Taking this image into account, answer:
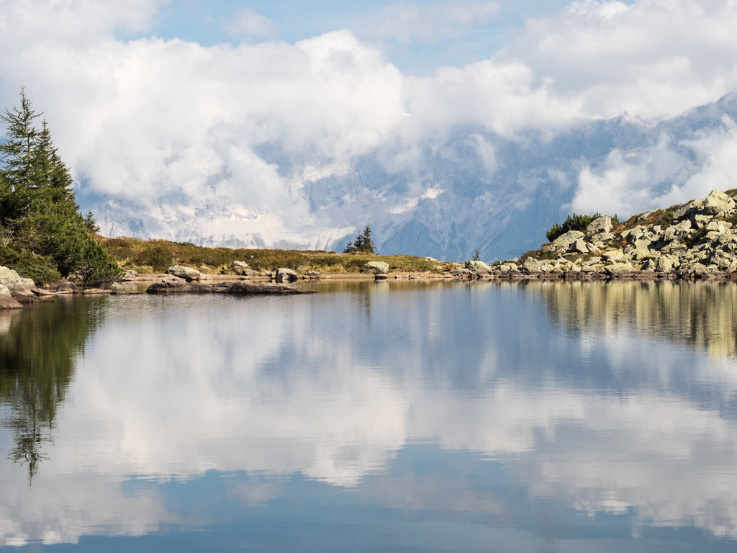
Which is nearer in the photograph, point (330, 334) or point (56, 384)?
point (56, 384)

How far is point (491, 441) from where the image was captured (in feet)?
73.4

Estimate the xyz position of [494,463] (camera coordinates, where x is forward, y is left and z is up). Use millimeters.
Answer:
(20308, -2501, -3698)

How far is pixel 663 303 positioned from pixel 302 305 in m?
24.9

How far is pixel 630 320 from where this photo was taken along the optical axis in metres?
55.1

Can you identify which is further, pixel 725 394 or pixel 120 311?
pixel 120 311

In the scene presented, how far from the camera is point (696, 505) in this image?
1680 centimetres

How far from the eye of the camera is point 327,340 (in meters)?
46.2

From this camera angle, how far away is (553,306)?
69.9 meters

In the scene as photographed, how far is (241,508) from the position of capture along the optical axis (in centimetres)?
1736

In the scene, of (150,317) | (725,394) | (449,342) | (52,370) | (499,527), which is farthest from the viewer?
(150,317)

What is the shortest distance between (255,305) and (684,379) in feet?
146

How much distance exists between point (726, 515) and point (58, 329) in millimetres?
40358

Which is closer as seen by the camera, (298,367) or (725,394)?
(725,394)

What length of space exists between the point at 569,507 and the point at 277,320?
4250cm

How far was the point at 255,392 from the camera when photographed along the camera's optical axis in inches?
1198

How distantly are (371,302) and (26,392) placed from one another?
46284mm

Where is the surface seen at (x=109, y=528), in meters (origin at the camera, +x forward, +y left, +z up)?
(16.47, 3.98, -3.89)

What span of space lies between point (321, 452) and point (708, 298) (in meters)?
58.2

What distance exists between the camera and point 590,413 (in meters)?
25.5

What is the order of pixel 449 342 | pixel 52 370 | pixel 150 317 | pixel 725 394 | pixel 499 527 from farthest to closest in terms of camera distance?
pixel 150 317 > pixel 449 342 > pixel 52 370 > pixel 725 394 > pixel 499 527

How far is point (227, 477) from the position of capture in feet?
64.3

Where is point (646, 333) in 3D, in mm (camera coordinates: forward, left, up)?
(47544, -13114, -2674)
